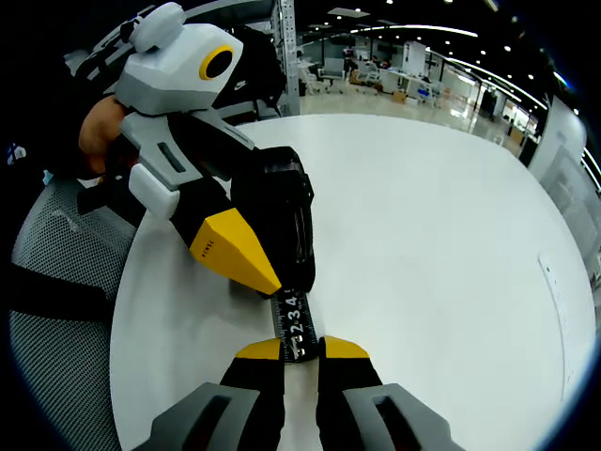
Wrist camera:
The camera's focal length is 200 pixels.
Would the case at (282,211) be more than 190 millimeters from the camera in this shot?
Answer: no
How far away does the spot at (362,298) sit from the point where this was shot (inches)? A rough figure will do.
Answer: 6 inches
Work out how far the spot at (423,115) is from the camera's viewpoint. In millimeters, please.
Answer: 2533 millimeters
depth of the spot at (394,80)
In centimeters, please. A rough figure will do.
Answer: 273 centimeters
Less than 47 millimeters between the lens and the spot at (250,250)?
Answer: no
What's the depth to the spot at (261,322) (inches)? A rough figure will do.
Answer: 5 inches
